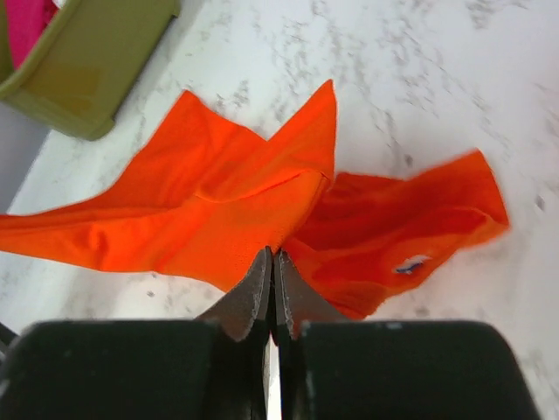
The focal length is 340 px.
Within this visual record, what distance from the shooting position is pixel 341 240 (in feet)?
1.191

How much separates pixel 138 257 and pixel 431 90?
41.6 centimetres

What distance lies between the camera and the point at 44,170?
654 millimetres

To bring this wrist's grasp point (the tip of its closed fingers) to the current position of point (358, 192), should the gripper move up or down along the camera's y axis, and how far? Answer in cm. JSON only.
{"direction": "up", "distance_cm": 4.1}

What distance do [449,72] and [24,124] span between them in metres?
0.778

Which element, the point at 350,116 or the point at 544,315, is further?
the point at 350,116

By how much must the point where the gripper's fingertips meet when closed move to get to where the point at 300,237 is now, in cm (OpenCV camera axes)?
(2.6, 0.8, 22.5)

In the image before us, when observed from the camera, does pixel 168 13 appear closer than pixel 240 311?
No

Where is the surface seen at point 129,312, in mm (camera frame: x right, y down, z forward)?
(-203, 139, 464)

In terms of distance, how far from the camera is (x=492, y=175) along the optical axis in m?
0.332

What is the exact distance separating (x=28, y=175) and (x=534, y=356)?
0.830 metres

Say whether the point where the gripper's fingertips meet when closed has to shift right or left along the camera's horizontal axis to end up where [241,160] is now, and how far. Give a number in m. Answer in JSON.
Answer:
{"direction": "left", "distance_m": 0.047}

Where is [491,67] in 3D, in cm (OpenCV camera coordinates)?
(23.8, -15.9, 37.6)

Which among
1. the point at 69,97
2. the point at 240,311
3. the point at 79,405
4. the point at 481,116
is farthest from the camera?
the point at 69,97

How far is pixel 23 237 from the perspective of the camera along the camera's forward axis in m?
0.416

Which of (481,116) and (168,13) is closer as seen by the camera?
(481,116)

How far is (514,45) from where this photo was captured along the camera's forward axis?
1.228 ft

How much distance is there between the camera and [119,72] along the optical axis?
0.578 m

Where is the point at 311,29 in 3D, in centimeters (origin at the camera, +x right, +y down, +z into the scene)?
(4.9, -26.7, 50.0)

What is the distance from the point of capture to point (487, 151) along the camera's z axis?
13.76 inches

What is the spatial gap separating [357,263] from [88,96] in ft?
1.635

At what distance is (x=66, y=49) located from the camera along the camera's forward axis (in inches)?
19.27

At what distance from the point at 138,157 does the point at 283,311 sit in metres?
0.529

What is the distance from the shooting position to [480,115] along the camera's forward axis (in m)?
0.364

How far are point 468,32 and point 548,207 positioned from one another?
0.227 meters

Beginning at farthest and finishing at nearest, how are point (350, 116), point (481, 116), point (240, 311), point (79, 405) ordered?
point (350, 116), point (481, 116), point (240, 311), point (79, 405)

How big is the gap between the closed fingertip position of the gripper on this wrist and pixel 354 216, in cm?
23.7
